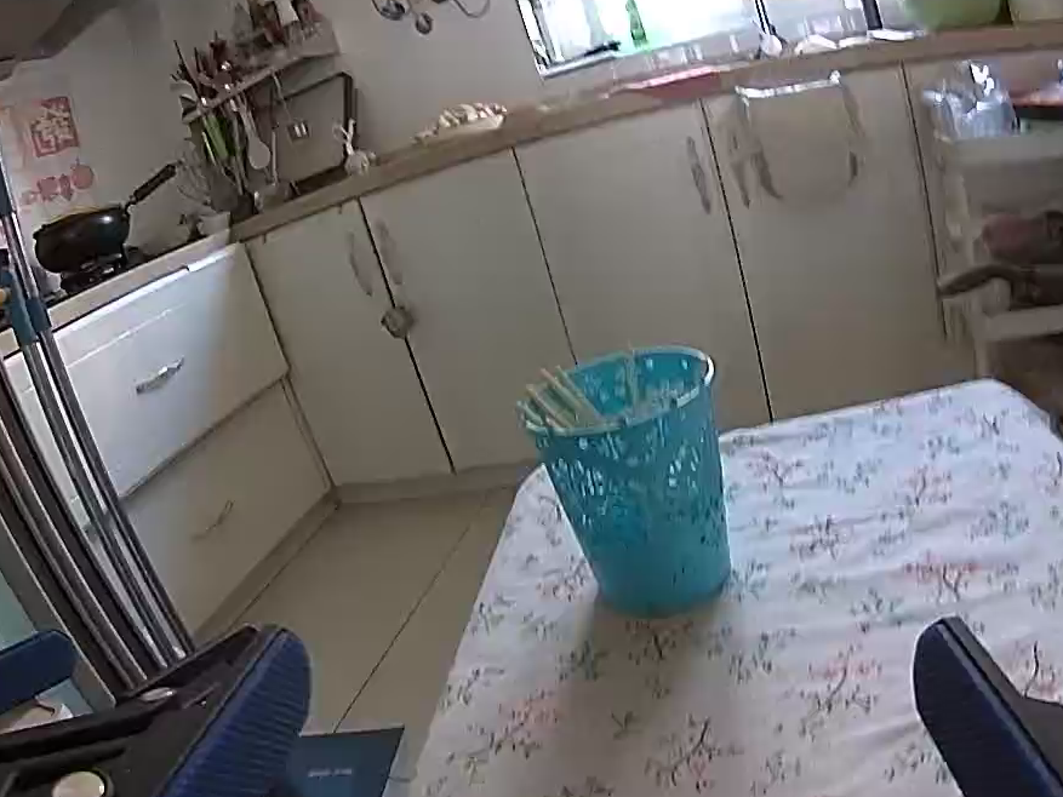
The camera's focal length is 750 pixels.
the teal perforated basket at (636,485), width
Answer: 11.0 centimetres
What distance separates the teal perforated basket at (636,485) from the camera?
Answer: 46.3 centimetres
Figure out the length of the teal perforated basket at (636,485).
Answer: 19.2 centimetres
